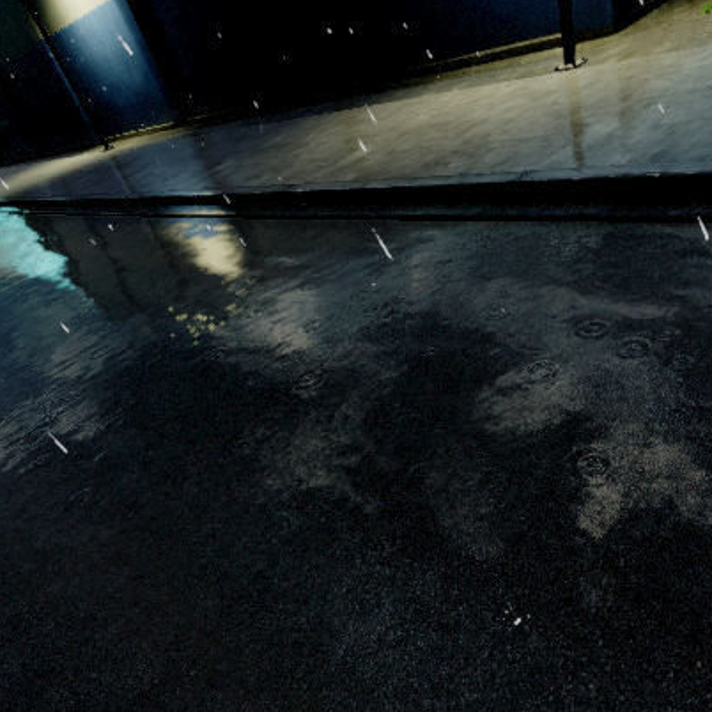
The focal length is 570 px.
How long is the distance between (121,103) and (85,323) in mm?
27781

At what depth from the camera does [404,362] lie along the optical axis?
4.64m

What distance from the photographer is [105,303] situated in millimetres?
8662

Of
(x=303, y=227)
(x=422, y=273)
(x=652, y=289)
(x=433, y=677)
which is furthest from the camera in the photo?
(x=303, y=227)

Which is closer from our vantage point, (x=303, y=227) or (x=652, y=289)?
(x=652, y=289)

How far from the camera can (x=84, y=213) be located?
15.9m

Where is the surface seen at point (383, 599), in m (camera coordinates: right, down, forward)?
(0.14, 1.25, 2.77)

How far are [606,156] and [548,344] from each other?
332 cm

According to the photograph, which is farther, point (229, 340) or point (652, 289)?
point (229, 340)

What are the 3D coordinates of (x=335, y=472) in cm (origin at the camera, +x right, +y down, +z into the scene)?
(-13, 79, 374)

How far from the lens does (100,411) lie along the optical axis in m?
5.68

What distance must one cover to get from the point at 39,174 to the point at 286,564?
29735 millimetres

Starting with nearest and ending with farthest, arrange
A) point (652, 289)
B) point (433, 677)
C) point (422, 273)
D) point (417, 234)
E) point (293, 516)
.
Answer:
point (433, 677) → point (293, 516) → point (652, 289) → point (422, 273) → point (417, 234)

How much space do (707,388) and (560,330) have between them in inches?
48.1

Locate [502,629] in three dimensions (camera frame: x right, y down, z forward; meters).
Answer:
(0.67, 1.25, 2.42)

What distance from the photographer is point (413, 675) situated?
2.37 m

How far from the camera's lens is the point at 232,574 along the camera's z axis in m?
3.26

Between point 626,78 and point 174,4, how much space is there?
21148mm

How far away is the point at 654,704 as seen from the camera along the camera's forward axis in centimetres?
196

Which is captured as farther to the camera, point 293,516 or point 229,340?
point 229,340

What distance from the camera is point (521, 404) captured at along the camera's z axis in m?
3.71

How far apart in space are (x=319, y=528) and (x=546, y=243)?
3793mm

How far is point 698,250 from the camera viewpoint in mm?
4623
